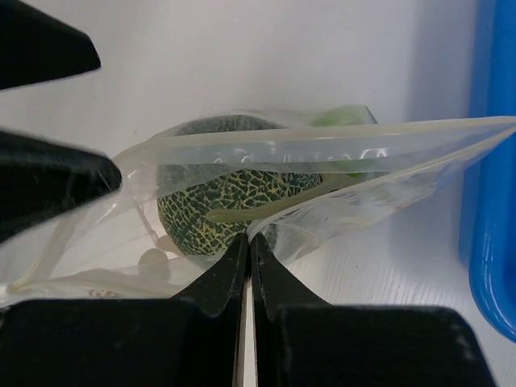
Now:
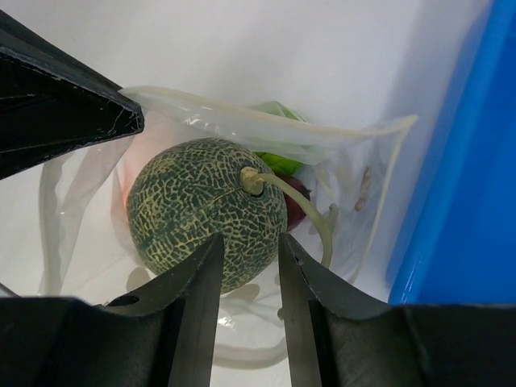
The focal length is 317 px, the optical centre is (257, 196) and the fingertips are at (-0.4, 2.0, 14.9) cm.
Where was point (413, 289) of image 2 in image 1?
[495, 256]
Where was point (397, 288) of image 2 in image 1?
[476, 258]
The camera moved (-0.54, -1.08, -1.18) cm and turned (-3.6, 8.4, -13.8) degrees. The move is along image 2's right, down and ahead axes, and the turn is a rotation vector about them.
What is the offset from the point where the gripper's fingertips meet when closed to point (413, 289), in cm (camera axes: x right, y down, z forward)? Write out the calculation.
Same point in image 1: (495, 256)
Lens distortion: small, but the point shifts too little to triangulate reliably
Depth by eye: about 22.3 cm
Right of the camera = (x - centre x) * depth / focal length = (413 - 257) * 22.3 / 317 = 11.0 cm
Down from the camera = (y - centre y) * depth / focal length = (289 - 196) * 22.3 / 317 = 6.5 cm
From the fingertips = (right, down, depth) - fingertips = (11.0, 6.5, 22.3) - (-0.4, 2.0, 14.9) = (11.4, 4.5, 7.4) cm
Between the fingers? no
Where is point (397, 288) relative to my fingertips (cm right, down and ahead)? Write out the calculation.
Same point in image 1: (476, 258)
Lens distortion: small, but the point shifts too little to triangulate reliably
Depth by eye: about 22.7 cm
Right of the camera = (x - centre x) * depth / focal length = (397 - 257) * 22.7 / 317 = 10.0 cm
Down from the camera = (y - centre y) * depth / focal length = (288 - 196) * 22.7 / 317 = 6.6 cm
From the fingertips = (right, down, depth) - fingertips = (10.0, 6.6, 22.7) - (-0.4, 2.0, 14.9) = (10.4, 4.6, 7.8) cm
Between the fingers? no
